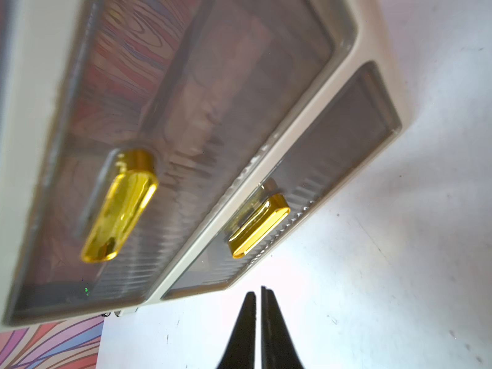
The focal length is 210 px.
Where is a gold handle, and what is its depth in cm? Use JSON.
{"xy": [272, 212], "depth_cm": 12.2}
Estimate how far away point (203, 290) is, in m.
0.176
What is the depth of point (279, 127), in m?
0.085
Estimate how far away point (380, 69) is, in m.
0.079
